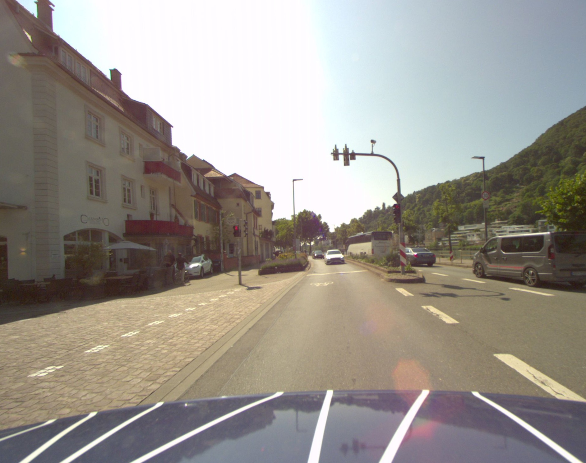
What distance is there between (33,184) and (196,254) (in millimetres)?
12721

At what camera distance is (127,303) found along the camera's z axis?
11.4 meters

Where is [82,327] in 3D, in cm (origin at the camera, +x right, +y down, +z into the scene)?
(-487, 228, 726)

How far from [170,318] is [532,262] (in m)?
11.4

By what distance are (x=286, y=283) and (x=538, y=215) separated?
13.7 meters

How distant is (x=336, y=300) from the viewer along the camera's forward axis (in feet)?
28.3

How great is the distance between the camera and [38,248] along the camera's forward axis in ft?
47.7

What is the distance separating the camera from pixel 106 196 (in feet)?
60.9

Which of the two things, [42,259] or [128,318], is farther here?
[42,259]

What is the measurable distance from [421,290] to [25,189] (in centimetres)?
1786

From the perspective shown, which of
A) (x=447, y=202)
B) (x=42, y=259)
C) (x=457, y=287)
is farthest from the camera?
(x=447, y=202)

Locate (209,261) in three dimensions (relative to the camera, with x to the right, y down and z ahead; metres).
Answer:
(-6.22, 2.33, 22.79)

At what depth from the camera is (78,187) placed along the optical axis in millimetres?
16566

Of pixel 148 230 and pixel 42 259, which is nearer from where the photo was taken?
pixel 42 259

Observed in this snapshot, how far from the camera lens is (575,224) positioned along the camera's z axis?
41.2ft

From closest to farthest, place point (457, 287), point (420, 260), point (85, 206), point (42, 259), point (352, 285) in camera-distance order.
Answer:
point (457, 287)
point (352, 285)
point (42, 259)
point (85, 206)
point (420, 260)

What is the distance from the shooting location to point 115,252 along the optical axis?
19.2 metres

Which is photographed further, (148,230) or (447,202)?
(447,202)

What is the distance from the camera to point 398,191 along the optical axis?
11.8 meters

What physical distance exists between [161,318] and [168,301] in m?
3.49

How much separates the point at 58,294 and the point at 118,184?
959 cm

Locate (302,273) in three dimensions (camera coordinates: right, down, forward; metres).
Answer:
(0.84, 3.01, 20.19)

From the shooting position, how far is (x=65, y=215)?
51.5ft
